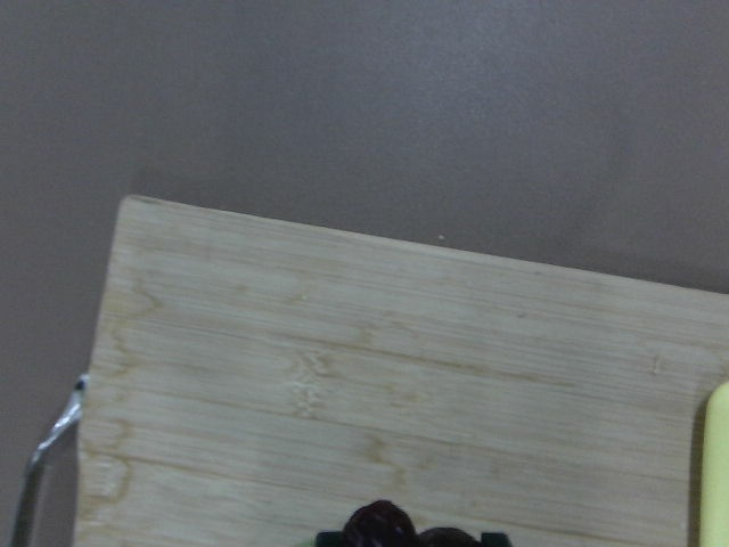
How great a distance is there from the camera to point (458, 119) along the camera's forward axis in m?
0.201

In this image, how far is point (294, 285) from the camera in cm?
17.8

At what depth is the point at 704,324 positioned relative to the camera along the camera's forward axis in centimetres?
18.0

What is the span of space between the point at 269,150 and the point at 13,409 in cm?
13.2

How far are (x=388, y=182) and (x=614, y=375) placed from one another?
104 millimetres

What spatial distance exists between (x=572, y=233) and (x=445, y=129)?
6.2 cm

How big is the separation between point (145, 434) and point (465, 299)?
11.5 cm

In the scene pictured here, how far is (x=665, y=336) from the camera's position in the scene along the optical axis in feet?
0.588

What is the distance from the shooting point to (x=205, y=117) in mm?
200

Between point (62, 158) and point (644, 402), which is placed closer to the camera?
point (644, 402)

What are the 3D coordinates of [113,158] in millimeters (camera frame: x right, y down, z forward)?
(-95, -42, 198)

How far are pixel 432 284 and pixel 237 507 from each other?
0.320 ft

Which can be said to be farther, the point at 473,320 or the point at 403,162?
the point at 403,162

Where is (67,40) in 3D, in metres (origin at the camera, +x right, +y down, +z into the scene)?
(-0.114, -0.089, 0.201)

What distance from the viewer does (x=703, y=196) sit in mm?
201

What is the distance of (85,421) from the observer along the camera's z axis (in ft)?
0.570

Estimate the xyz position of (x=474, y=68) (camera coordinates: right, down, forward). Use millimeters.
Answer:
(42, -78, 203)

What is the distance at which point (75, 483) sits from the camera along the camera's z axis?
18.6 centimetres

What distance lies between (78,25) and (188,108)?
5.4 centimetres

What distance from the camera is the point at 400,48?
0.203 m

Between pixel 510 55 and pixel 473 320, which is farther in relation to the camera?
pixel 510 55
